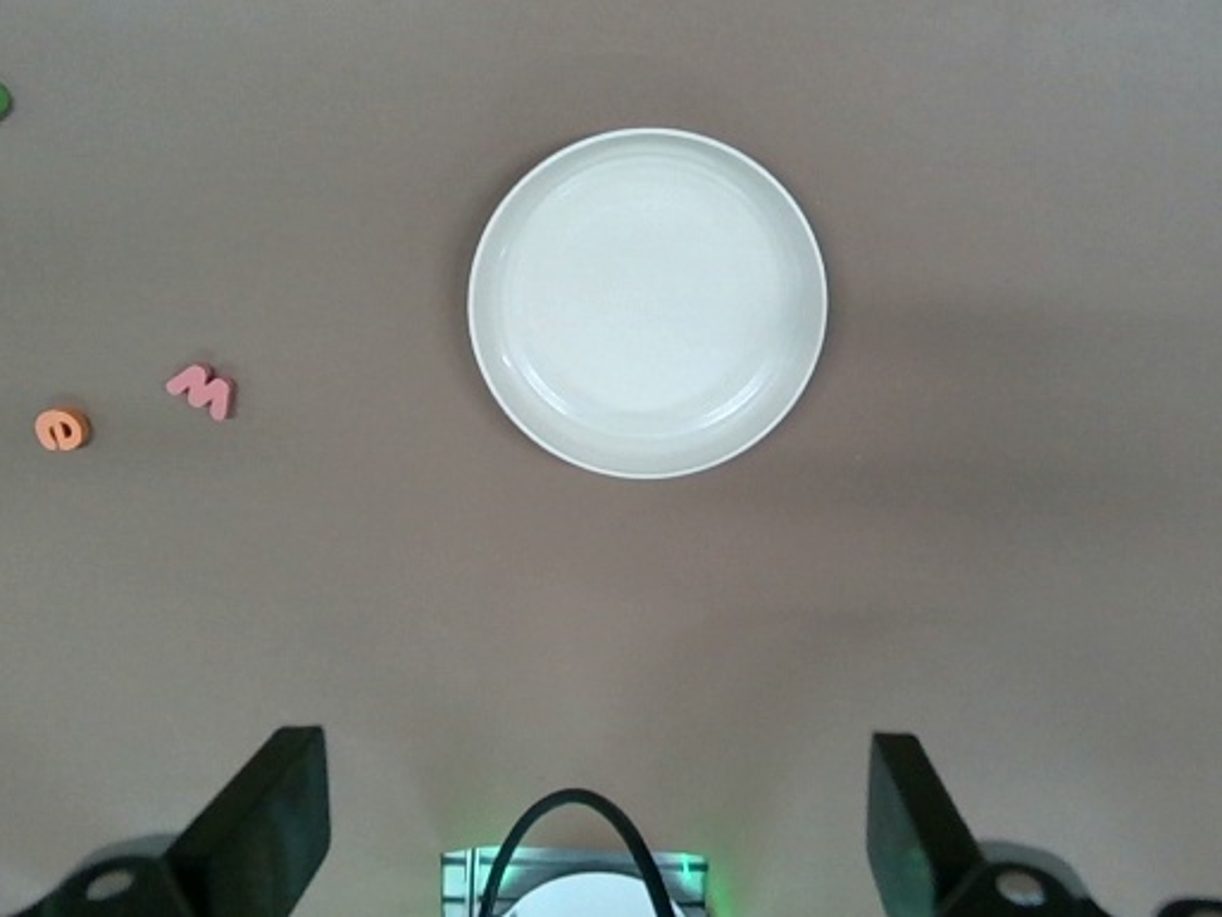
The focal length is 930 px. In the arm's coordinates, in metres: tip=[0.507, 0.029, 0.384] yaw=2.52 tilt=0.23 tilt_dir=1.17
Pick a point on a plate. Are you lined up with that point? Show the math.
Plate: at (649, 277)
Where the gripper would land: (605, 298)
Offset right in the image ≈ 0.025 m
Offset up in the image ≈ 0.012 m
Image right, in the arm's axes = (cos(yaw), sin(yaw)) = (cos(2.52), sin(2.52)) = (-0.813, 0.582)
Image up, in the arm's axes = (-sin(yaw), cos(yaw)) = (-0.582, -0.813)
Move = offset right × image right + offset up × image up = 0.025 × (-0.813, 0.582) + 0.012 × (-0.582, -0.813) = (-0.027, 0.005) m
New position = tip + move = (0.507, 0.029) + (-0.027, 0.005) = (0.480, 0.034) m
Length of the move = √((-0.027)² + 0.005²) = 0.027 m
Lined up (within 0.02 m)? 0.027 ≥ 0.02, so no
